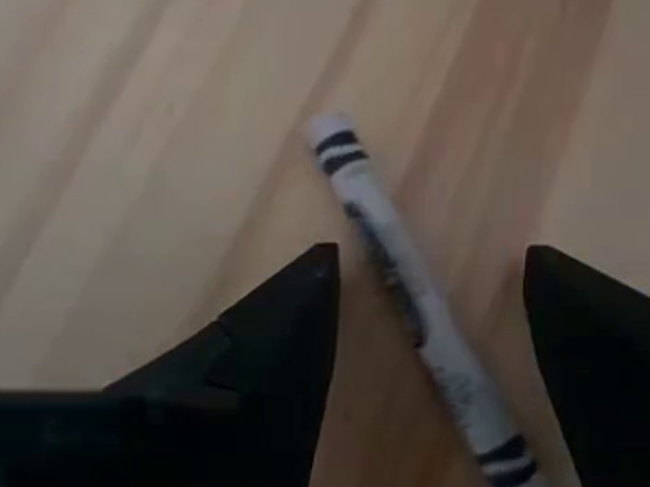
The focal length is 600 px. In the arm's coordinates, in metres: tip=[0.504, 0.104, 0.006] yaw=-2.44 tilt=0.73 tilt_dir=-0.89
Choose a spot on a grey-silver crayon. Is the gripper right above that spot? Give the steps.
Grey-silver crayon: pixel (403, 294)
Going straight down, the gripper lands at: (442, 276)
Error right in the picture ≈ -0.007 m
Error up in the picture ≈ -0.004 m
Picture right, in the arm's axes = (cos(yaw), sin(yaw)) = (cos(-2.44), sin(-2.44)) = (-0.764, -0.645)
Picture up, in the arm's axes = (-sin(yaw), cos(yaw)) = (0.645, -0.764)
Move = error right × picture right + error up × picture up = -0.007 × (-0.764, -0.645) + (-0.004) × (0.645, -0.764) = (0.003, 0.008) m
Target = tip + move = (0.504, 0.104) + (0.003, 0.008) = (0.507, 0.112) m
Distance to move = √(0.003² + 0.008²) = 0.009 m
Lined up (within 0.02 m)? 0.009 < 0.02, so yes
